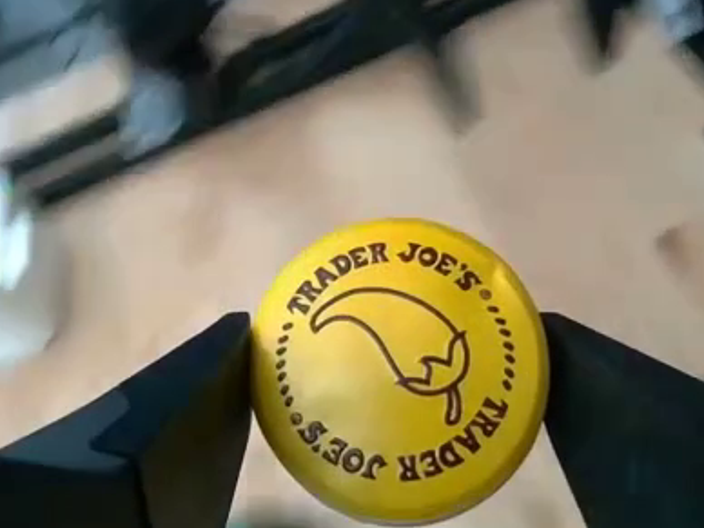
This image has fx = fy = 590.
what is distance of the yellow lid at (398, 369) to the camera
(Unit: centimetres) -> 9.0 centimetres from the camera.
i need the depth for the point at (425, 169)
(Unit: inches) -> Roughly 18.0 inches from the viewpoint.
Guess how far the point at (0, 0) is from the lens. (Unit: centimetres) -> 241.5 centimetres from the camera.
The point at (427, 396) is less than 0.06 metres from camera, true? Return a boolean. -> false
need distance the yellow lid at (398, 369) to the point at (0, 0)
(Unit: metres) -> Somewhere around 2.993 metres.
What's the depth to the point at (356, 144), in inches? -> 19.2 inches.
